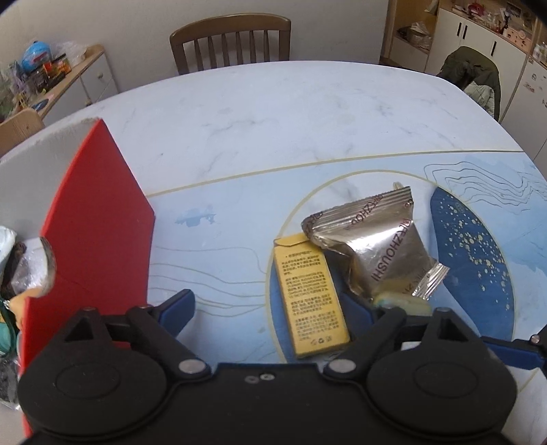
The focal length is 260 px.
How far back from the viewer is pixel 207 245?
195 millimetres

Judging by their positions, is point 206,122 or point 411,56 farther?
point 411,56

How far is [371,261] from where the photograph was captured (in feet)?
0.464

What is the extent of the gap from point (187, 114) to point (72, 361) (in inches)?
12.81

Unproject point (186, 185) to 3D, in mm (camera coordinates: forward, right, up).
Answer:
(231, -78, 46)

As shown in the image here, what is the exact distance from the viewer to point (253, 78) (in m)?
0.355

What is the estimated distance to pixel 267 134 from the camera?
26.8 cm

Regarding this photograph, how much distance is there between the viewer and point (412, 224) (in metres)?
0.143

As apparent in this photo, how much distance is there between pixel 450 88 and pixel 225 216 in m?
0.562

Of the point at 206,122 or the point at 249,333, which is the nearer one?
the point at 249,333

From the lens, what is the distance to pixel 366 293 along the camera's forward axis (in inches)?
5.65

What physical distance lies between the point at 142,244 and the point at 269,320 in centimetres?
11.0

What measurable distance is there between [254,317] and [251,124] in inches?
8.53

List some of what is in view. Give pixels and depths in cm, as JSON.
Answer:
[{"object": "crinkled silver foil packet", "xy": [376, 239], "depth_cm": 14.4}, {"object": "flat yellow cardboard box", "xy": [310, 294], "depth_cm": 14.0}]

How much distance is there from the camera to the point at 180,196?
0.224 meters

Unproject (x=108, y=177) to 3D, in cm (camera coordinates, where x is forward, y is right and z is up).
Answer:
(13.4, -10.0, 3.5)

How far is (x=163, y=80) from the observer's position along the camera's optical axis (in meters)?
0.379

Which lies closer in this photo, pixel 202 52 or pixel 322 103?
pixel 322 103
